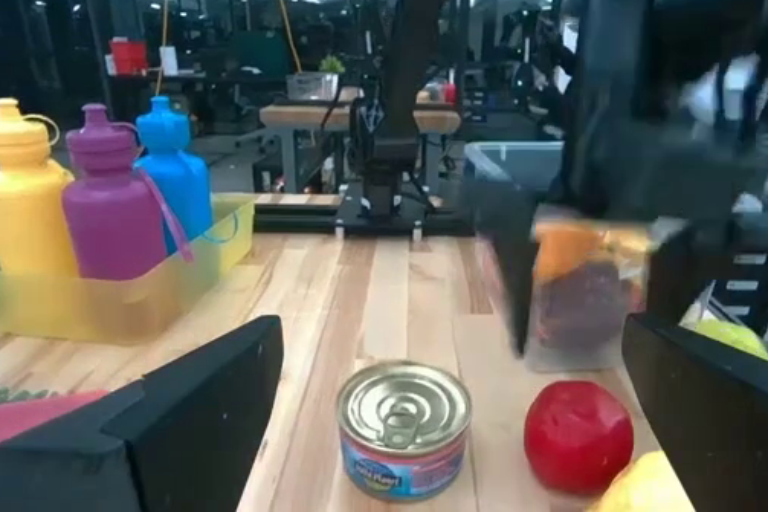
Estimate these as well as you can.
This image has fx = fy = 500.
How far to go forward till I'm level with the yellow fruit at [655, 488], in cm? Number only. 8.1
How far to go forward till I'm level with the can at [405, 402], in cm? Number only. 16.2
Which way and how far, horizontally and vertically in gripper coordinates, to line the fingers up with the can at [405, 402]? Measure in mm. left 18; down 147
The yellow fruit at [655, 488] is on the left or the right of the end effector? right
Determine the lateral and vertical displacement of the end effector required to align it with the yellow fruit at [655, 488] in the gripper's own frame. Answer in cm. right 10.2; down 13.2
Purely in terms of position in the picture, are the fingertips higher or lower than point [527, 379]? higher
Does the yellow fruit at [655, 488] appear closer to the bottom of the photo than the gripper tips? yes
